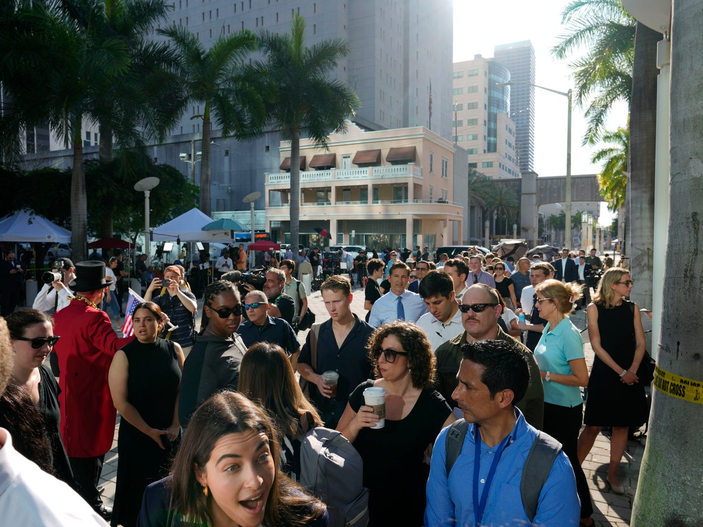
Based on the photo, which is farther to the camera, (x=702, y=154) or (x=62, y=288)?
(x=62, y=288)

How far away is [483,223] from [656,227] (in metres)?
73.9

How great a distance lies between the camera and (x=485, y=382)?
242 cm

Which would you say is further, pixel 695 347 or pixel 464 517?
pixel 695 347

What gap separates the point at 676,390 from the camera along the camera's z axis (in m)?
2.96

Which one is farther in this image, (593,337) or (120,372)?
(593,337)

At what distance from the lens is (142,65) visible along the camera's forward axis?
2634 cm

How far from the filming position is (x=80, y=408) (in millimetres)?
4069

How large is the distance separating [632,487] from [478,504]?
11.1 ft

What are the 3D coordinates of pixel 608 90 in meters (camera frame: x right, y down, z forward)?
(11.33, -7.65, 23.12)

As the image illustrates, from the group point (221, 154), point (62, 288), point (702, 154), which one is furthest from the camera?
point (221, 154)

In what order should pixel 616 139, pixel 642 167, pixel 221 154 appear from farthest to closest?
pixel 221 154 → pixel 616 139 → pixel 642 167

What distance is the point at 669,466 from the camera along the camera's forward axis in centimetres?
296

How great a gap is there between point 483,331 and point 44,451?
2.82 meters

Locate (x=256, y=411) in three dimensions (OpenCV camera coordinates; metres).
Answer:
(-0.36, 0.57, 2.00)

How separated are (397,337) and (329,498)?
1.05 m

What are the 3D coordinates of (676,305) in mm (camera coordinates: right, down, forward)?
(1847, 239, 2978)

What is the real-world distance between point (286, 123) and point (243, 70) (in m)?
4.04

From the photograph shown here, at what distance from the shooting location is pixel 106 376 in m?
4.22

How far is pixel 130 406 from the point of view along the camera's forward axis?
12.4 feet

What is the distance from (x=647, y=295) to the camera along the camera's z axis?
9637mm

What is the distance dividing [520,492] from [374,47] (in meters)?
70.7

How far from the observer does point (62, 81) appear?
16.7m
